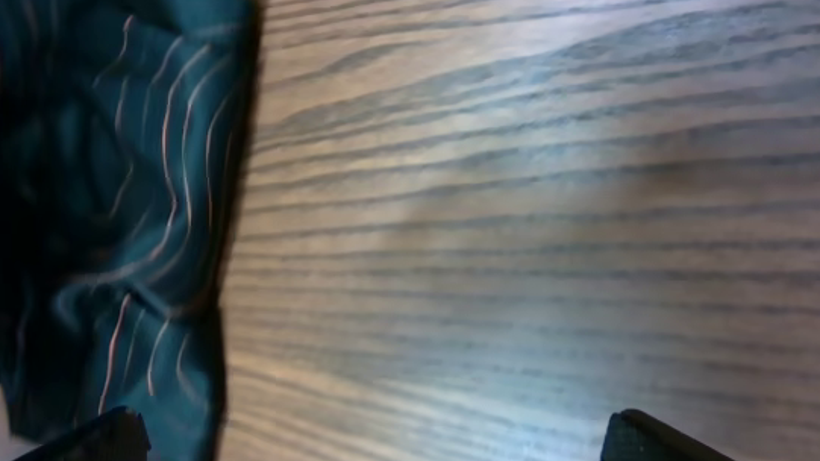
Prompt: Which way, up or down in its own camera frame, should the end effector shift to point directly at the cloth at (70, 143)?
Response: Up.

Prompt: Which way is the cloth at (70, 143), left or right of the gripper jaws?
Response: Left.

Prompt: Advance the TCP 10 inches along its approach direction: would it remain short of the cloth at (70, 143)?
Response: No.

